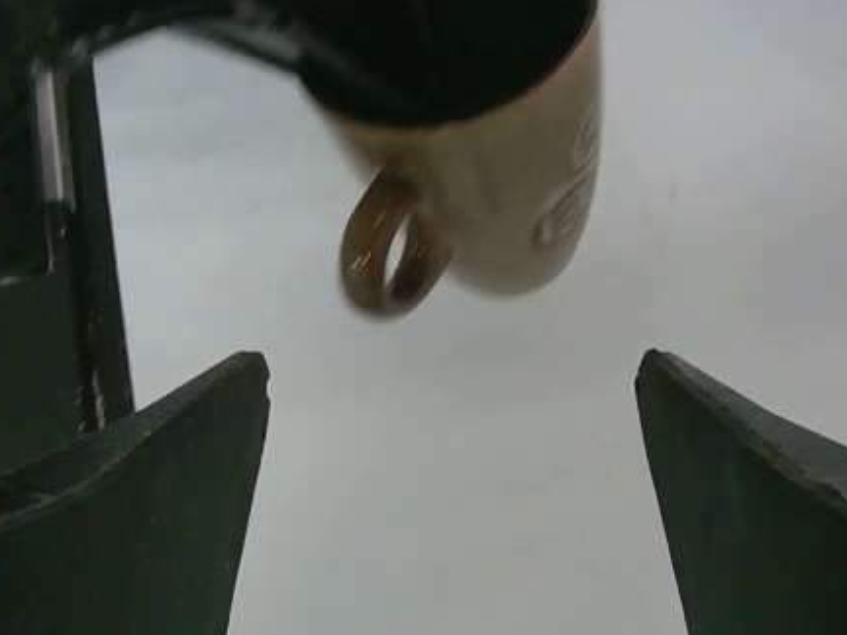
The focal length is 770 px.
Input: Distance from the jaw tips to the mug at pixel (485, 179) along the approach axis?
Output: The mug at pixel (485, 179): 1.4 in.
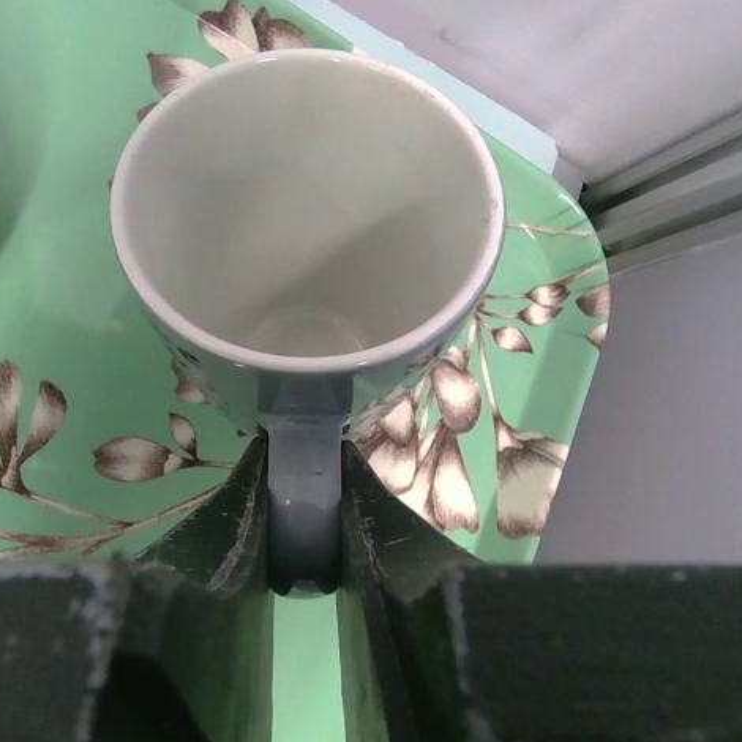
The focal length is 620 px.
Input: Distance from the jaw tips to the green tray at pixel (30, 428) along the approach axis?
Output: The green tray at pixel (30, 428): 0.6 in.
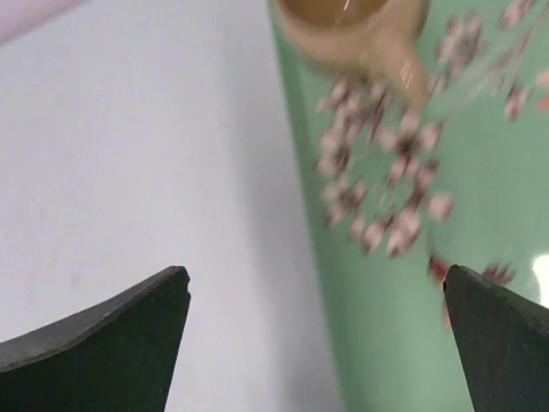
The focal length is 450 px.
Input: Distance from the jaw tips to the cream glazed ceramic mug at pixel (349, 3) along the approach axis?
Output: The cream glazed ceramic mug at pixel (349, 3): 10.4 in.
